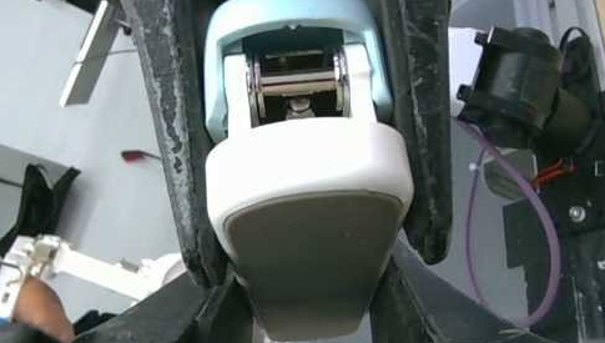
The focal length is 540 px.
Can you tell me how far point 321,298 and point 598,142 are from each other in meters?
0.460

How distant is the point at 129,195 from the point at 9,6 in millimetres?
1064

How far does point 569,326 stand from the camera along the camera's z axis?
451 millimetres

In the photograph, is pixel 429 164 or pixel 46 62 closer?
pixel 429 164

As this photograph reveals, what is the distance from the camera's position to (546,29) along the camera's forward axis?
0.578 m

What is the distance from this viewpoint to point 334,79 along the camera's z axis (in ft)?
0.259

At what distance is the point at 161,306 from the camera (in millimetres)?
89

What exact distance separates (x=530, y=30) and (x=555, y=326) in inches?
9.94

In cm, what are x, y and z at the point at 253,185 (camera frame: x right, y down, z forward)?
(-0.6, 0.2, 7.0)

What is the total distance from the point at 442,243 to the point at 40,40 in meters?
2.933

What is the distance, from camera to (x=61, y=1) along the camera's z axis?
277.1 centimetres

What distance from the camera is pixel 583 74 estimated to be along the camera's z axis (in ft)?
1.679

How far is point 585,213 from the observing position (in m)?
0.466

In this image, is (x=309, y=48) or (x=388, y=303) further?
(x=388, y=303)

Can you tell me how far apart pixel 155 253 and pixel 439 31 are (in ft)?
8.675

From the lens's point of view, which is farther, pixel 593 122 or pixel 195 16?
pixel 593 122

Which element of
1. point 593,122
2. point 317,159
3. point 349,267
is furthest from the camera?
point 593,122

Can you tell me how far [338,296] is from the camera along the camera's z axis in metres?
0.105

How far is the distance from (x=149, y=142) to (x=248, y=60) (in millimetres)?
2824

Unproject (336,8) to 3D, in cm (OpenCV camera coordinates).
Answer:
(0.5, -2.4, 8.0)

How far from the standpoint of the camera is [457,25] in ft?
2.343

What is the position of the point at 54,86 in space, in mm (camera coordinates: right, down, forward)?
(-1187, -406, 2611)

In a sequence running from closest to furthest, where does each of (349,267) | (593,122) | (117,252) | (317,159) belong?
(317,159) → (349,267) → (593,122) → (117,252)
